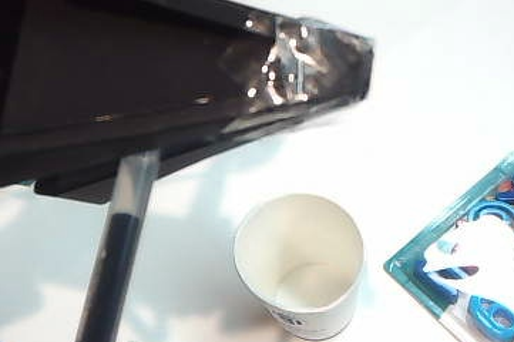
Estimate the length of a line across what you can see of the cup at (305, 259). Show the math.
Actual span ~ 7.6 cm
Endpoints: (256, 210), (351, 305)
Span in pixels = sqrt((351 - 256)**2 + (305 - 210)**2) = 134 px
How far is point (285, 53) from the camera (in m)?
0.119
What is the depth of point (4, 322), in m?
0.474
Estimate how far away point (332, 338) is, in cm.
41.2
